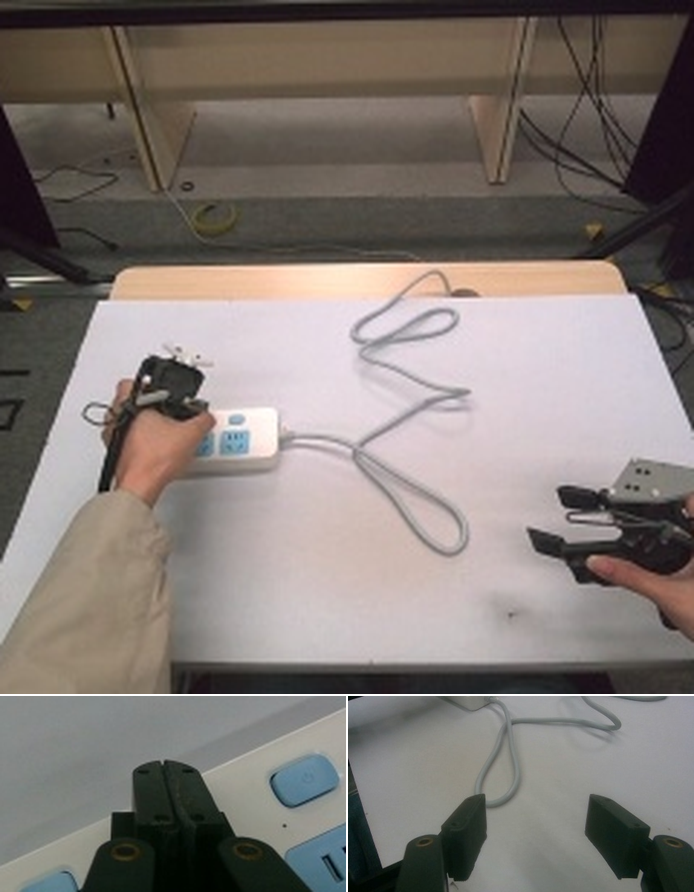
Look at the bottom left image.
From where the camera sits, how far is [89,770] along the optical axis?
15.2 centimetres

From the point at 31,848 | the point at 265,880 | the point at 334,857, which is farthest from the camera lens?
the point at 31,848

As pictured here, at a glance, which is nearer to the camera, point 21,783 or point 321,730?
point 321,730

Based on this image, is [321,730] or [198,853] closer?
[198,853]

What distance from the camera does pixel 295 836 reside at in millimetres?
111

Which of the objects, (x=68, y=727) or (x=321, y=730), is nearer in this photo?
(x=321, y=730)

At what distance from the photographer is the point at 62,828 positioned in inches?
5.74

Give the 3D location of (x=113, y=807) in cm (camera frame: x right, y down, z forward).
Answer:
(-2.4, 0.5, 14.7)

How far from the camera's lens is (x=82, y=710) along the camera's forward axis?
159 mm

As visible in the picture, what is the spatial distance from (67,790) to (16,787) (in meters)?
0.02

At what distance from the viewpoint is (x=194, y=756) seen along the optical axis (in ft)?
0.50

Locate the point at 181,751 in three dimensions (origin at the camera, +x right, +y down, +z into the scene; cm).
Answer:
(0.3, -1.8, 15.2)

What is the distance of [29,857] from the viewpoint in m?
0.11

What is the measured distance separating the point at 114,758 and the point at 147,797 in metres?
0.07

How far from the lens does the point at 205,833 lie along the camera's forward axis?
0.08 meters

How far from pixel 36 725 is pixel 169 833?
4.21 inches

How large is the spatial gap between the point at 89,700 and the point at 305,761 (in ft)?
0.31

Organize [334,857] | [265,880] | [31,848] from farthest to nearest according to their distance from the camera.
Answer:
[31,848]
[334,857]
[265,880]

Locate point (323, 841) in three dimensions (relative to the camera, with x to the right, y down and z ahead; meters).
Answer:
(0.042, 0.013, 0.110)

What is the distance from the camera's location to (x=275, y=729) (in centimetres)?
15.3

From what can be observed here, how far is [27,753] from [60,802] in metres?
0.03

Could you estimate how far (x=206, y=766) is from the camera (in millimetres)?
150

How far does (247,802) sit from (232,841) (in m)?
0.04
